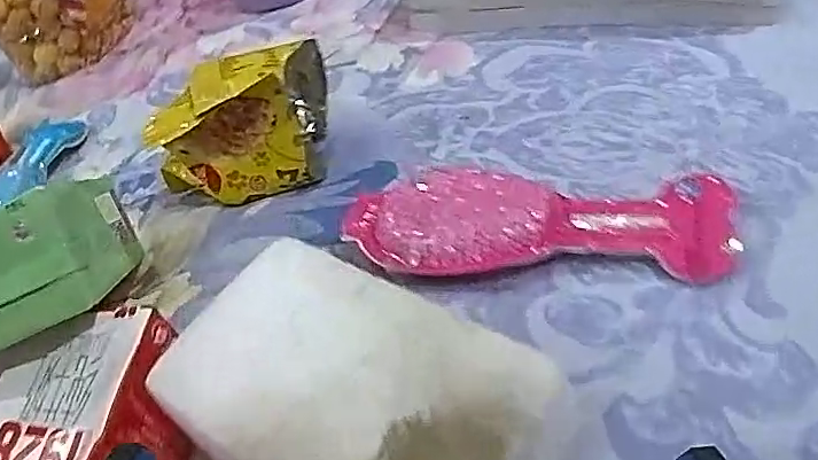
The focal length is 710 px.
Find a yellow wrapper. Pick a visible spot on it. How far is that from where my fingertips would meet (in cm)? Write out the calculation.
Where the fingertips would meet: at (417, 453), depth: about 12.9 cm
Yellow wrapper: at (246, 125), depth: about 22.1 cm
Ahead = object depth - fingertip depth = 22.1 - 12.9 = 9.2 cm
Right of the fingertips: about -5.4 cm
Down from the fingertips: about -7.9 cm
Straight-line distance = sqrt(ahead^2 + right^2 + down^2) = sqrt(9.2^2 + (-5.4)^2 + (-7.9)^2) = 13.3 cm
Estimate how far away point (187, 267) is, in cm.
21.7
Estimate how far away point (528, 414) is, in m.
0.12
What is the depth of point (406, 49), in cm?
29.0
